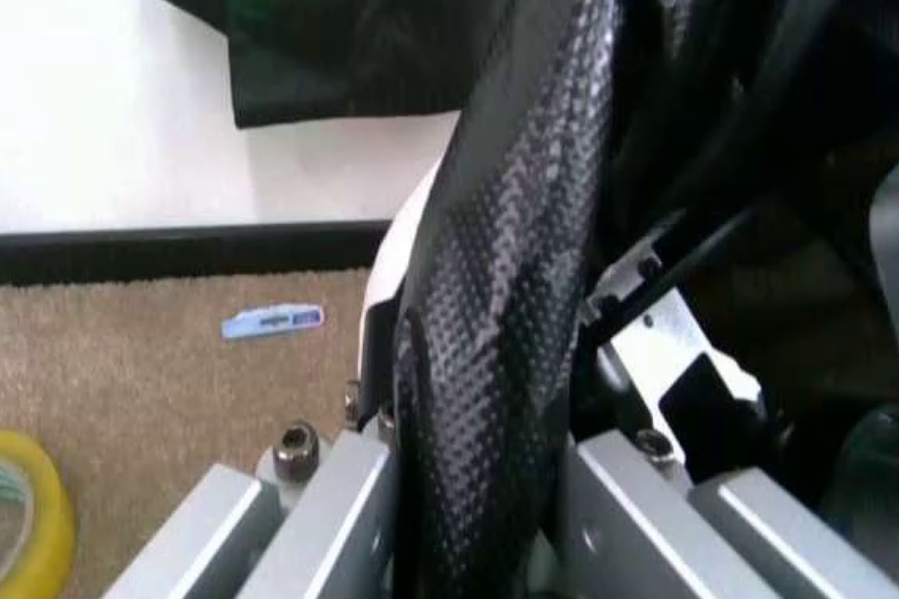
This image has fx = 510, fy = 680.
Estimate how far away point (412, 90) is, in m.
0.411
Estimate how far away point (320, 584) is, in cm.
6.3
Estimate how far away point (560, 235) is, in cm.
7.7
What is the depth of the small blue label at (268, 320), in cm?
54.5
